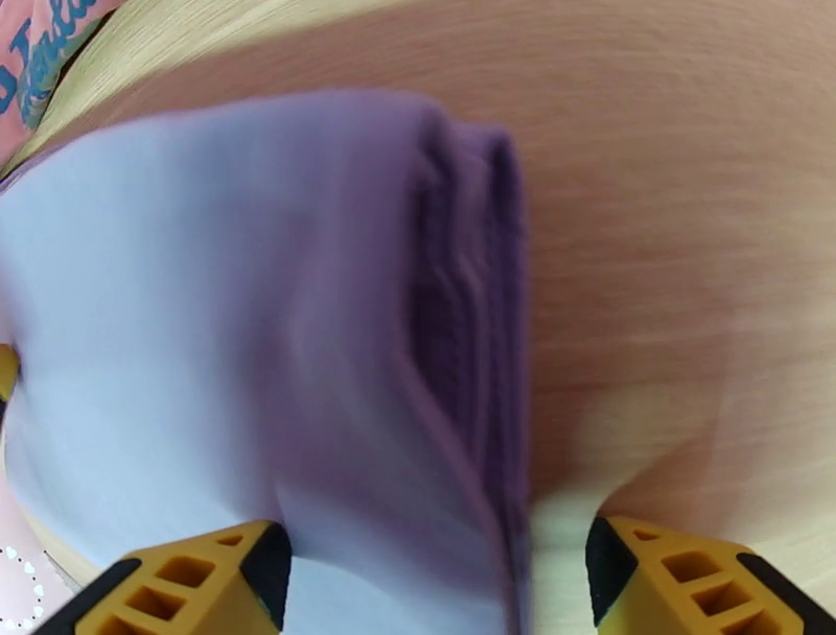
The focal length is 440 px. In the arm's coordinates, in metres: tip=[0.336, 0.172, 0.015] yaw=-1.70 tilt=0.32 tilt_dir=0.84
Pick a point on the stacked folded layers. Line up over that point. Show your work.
Stacked folded layers: at (471, 312)
Spot straight below the gripper: (444, 540)
Error right in the image ~ 0.005 m
Error up in the image ~ 0.053 m
Image right, in the arm's axes = (cos(yaw), sin(yaw)) = (cos(-1.70), sin(-1.70)) = (-0.129, -0.992)
Image up, in the arm's axes = (-sin(yaw), cos(yaw)) = (0.992, -0.129)
Move = error right * image right + error up * image up = 0.005 * (-0.129, -0.992) + 0.053 * (0.992, -0.129) = (0.052, -0.012) m
Goal = tip + move = (0.336, 0.172) + (0.052, -0.012) = (0.388, 0.160) m
Distance to move = sqrt(0.052**2 + (-0.012)**2) = 0.053 m
Lined up to begin with (within 0.02 m)? 0.053 >= 0.02, so no
